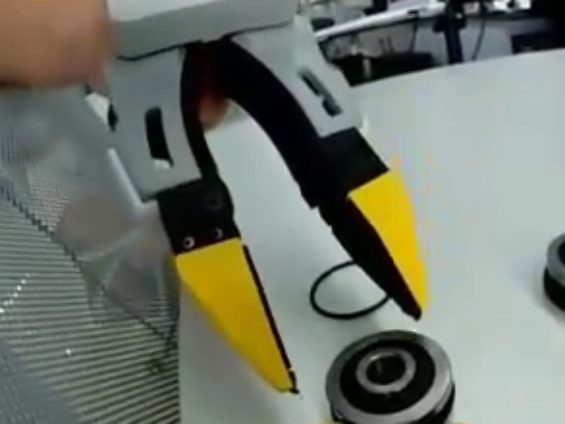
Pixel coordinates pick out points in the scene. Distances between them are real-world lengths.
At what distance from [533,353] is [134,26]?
18.6 cm

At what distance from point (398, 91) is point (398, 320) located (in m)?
0.470

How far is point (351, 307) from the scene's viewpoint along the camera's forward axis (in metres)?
0.183

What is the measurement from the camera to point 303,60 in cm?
15.5

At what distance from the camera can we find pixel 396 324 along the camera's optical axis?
0.163 m

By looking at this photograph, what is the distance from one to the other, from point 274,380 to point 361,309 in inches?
3.03

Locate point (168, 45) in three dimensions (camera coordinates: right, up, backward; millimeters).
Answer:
(-46, 62, -142)

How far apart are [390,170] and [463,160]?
185 millimetres

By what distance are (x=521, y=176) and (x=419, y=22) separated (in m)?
0.525

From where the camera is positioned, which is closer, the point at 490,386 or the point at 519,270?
the point at 490,386

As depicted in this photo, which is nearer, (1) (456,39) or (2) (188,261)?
(2) (188,261)

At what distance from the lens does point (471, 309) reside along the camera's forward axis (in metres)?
0.156

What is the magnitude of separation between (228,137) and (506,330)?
0.479 metres

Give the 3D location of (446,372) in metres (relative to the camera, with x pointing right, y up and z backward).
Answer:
(0.049, -0.051, -0.113)

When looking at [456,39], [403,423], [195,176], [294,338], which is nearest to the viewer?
[403,423]

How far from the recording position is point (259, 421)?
0.465 ft

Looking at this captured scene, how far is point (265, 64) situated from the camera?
5.90 inches

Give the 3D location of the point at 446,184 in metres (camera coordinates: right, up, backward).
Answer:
(0.112, 0.020, -0.264)

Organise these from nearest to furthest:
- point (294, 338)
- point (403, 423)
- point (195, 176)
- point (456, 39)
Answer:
point (403, 423) < point (195, 176) < point (294, 338) < point (456, 39)

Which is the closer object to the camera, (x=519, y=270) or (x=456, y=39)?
(x=519, y=270)

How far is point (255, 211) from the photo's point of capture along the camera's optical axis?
311 mm

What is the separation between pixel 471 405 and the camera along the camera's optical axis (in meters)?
0.116

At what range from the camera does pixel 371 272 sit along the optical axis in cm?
14.4
